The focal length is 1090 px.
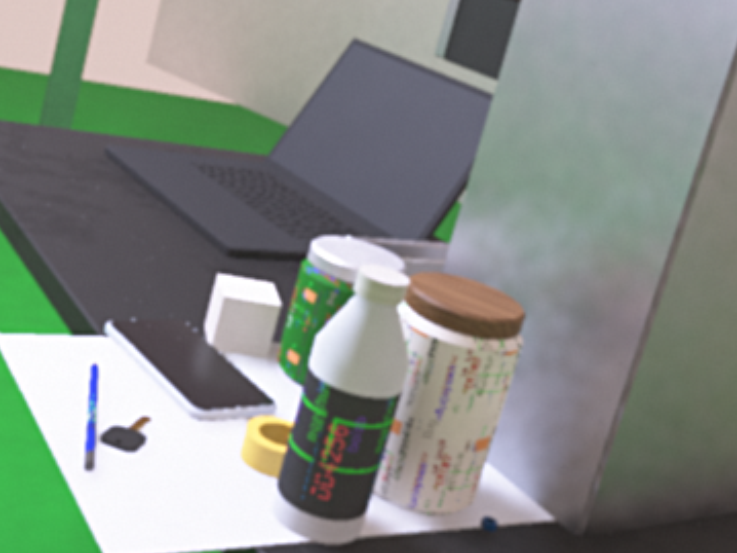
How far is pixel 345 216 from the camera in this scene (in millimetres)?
1353

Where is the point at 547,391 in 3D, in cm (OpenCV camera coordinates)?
(12.5, 8.0, 77.8)

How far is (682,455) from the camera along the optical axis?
0.79m

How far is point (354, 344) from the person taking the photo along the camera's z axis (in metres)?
0.63

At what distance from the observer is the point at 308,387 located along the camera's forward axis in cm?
65.1

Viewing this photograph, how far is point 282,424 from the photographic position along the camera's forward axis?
0.75 m

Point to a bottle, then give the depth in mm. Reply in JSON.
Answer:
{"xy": [345, 414], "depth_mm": 638}

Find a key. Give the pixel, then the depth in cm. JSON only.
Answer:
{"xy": [126, 436], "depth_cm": 71.1}

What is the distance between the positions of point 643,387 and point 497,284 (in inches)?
5.48

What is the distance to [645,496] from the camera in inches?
30.77

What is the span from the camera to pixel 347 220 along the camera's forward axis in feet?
4.39

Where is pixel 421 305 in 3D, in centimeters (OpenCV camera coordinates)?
(3.4, 1.8, 69.7)

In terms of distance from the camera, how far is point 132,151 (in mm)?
1380

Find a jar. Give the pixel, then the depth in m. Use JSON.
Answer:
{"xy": [448, 391], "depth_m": 0.695}

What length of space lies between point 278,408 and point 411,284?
0.549ft
